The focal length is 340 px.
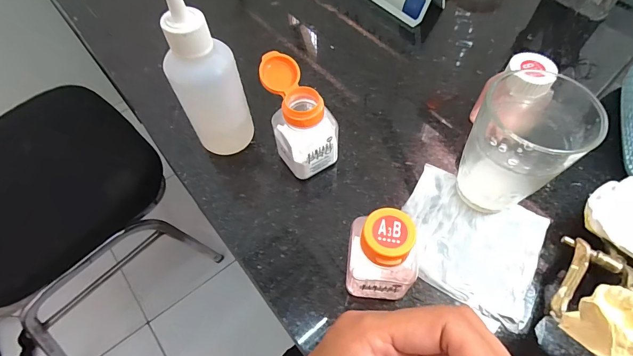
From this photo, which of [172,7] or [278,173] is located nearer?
[172,7]

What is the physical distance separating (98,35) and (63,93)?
0.389 metres

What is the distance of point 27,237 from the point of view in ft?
3.069

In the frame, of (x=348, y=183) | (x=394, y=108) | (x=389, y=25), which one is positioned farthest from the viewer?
(x=389, y=25)

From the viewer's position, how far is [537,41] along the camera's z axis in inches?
18.49

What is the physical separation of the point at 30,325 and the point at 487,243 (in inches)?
31.51

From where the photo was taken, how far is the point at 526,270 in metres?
0.236

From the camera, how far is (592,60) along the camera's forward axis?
0.468 metres

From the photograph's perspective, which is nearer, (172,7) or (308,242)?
(172,7)

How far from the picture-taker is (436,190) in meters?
0.274

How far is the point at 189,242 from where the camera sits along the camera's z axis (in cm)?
83.5

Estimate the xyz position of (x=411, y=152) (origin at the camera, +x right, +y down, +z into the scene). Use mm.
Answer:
(84, -22, 297)

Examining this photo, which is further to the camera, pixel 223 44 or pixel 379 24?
pixel 379 24

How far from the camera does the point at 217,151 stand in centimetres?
29.6

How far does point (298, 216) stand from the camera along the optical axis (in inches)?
10.59

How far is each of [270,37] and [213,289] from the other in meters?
0.864

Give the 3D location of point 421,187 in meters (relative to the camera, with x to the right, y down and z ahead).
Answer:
(0.087, 0.008, 0.276)

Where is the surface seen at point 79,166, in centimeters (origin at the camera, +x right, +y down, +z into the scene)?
(-63.9, -3.1, 95.1)

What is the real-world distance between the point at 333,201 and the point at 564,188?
19.3 cm

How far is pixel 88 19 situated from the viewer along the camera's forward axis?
0.528 m

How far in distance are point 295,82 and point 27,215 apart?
3.272ft

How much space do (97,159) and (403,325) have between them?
3.639 feet

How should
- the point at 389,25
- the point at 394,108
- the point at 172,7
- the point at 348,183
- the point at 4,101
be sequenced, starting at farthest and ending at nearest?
the point at 4,101, the point at 389,25, the point at 394,108, the point at 348,183, the point at 172,7
